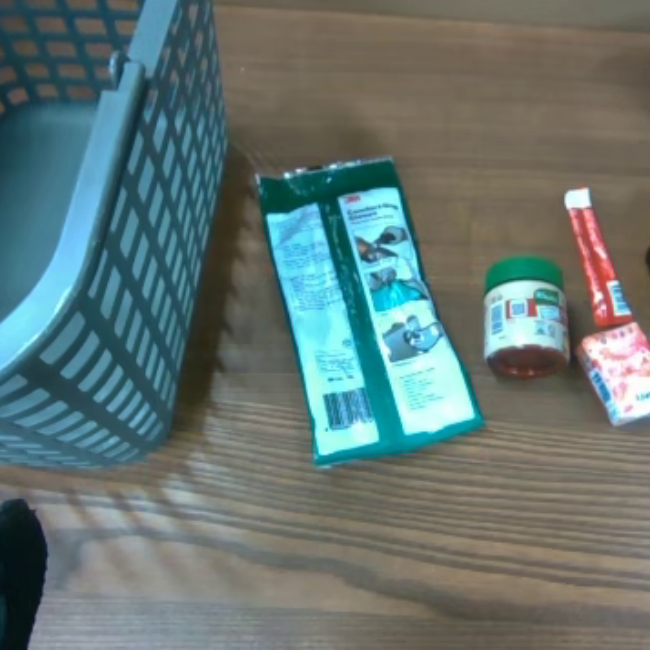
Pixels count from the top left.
Counting only the direction the gripper points, the barcode at <346, 405> is ahead of the jaw tips by 0.326 meters.
The teal packet at <383, 374> is located 0.393 meters from the end effector's fingertips.
Centering the tool tip on the barcode at <346, 405> calls for a sideways translation of 0.026 meters left.
